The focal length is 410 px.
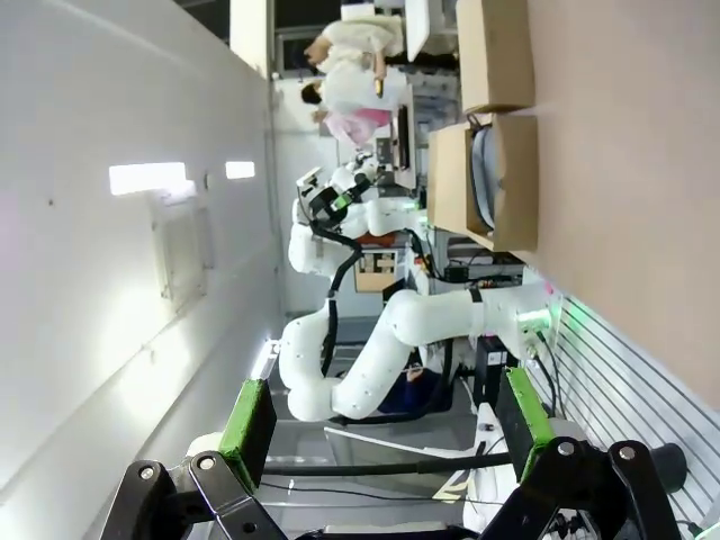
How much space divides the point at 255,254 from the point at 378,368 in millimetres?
4452

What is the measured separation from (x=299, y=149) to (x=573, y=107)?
233.54 inches

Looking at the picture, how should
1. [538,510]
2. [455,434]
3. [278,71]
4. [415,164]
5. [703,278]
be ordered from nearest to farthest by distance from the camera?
[538,510], [703,278], [415,164], [455,434], [278,71]

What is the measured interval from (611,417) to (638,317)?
364mm

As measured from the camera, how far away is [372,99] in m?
4.074

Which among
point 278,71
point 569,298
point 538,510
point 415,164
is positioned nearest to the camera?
point 538,510

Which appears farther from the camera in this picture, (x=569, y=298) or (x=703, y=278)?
(x=569, y=298)

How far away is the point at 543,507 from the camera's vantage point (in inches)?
2.96

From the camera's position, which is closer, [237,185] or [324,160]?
[237,185]

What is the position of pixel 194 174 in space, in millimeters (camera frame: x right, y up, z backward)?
(-1451, 909, -3310)

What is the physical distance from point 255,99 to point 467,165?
5.060 m

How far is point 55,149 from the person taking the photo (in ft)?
5.128

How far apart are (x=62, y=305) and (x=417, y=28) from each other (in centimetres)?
221.2

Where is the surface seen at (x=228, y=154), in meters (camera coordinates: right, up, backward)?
(-1.422, 1.346, -4.158)

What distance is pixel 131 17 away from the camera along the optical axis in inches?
79.29

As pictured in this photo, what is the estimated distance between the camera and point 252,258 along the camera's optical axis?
196.78 inches

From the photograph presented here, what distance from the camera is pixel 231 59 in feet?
13.157

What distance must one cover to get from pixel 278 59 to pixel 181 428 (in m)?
5.315

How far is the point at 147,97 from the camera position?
242.6 cm

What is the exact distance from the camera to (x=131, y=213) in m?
2.321

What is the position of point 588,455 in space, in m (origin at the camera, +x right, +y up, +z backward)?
(0.059, -0.046, -0.089)

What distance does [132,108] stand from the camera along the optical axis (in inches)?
88.34

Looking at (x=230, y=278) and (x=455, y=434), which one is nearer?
(x=455, y=434)
